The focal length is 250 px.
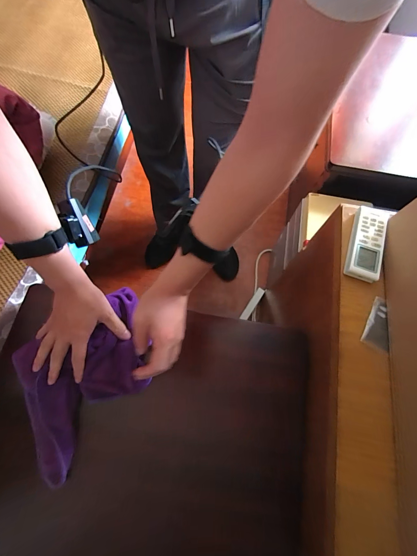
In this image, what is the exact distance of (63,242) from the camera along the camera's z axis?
1.104 feet

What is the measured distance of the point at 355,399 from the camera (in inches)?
12.90

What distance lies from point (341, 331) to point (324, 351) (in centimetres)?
5.4

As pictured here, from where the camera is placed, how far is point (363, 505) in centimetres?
28.9

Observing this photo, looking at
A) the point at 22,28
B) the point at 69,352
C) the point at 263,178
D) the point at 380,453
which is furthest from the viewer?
the point at 22,28

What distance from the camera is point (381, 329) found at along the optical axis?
0.360 m

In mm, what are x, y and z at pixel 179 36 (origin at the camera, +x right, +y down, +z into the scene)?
(-43, -359, 375)

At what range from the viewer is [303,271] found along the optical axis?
1.917 ft

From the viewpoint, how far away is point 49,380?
1.335 ft

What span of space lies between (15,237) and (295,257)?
0.605 m

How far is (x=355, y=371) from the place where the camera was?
0.339 m

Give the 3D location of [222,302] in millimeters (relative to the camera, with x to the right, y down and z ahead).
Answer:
(55, 92, 966)

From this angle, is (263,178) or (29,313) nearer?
(263,178)

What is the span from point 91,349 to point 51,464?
170 mm

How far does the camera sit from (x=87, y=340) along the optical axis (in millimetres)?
404

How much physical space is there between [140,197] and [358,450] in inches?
43.32

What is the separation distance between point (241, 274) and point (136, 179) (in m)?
0.611

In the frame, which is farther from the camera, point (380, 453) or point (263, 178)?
point (380, 453)

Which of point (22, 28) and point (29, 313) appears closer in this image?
point (29, 313)

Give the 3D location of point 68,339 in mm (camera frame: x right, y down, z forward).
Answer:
(-221, 96, 397)

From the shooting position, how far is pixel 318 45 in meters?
0.183

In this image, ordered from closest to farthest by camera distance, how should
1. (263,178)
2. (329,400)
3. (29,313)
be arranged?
(263,178)
(329,400)
(29,313)

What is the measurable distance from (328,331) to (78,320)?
0.390 m
